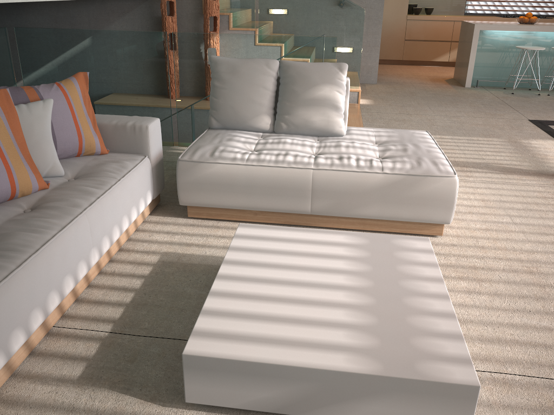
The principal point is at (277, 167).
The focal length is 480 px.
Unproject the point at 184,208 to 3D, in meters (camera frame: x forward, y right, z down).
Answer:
(3.05, -0.59, 0.26)

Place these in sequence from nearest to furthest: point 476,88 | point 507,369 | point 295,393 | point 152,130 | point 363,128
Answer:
point 295,393 < point 507,369 < point 152,130 < point 363,128 < point 476,88

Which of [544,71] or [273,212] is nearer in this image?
[273,212]

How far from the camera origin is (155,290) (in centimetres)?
222

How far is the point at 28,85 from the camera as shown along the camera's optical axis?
4195mm

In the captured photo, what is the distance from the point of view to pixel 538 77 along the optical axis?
21.7 feet

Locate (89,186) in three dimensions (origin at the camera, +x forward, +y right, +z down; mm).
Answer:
(2332, -914, 91)

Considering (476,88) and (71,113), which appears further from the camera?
(476,88)

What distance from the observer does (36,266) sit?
1757 millimetres

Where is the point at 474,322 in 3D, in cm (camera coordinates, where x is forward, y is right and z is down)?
(204, 84, 67)

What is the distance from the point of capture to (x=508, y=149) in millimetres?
4310

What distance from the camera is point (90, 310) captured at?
208cm

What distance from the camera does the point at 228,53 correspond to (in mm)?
3876

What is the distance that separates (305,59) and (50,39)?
216 cm

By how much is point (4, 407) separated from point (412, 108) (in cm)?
507

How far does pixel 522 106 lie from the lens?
5.93 m

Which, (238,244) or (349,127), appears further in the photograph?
(349,127)

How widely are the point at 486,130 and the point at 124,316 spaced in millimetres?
4114

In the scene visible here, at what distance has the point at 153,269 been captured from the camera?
93.8 inches

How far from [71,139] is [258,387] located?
176 centimetres

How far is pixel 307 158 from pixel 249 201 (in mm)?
419

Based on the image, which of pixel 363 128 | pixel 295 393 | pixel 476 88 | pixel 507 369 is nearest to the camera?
pixel 295 393

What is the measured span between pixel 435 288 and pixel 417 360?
421 mm
